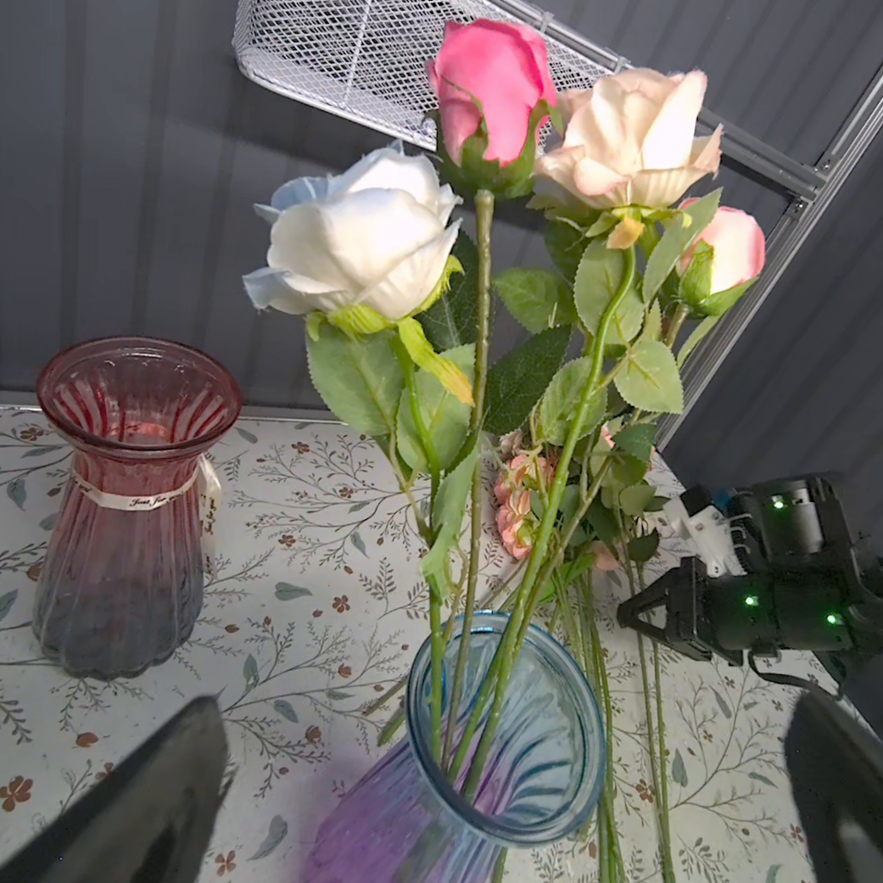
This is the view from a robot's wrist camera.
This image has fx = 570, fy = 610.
Would a rule saying the gripper must be to the left of the pink vase, in the camera's view, be satisfied?

No

If the image were rotated 90 degrees counterclockwise, would the pink vase be below or above the pink rose at (491, 65)?

Below

In a depth map from this camera where larger values mean farther, would the pink vase have a larger value than the pink rose at (491, 65)?

Yes

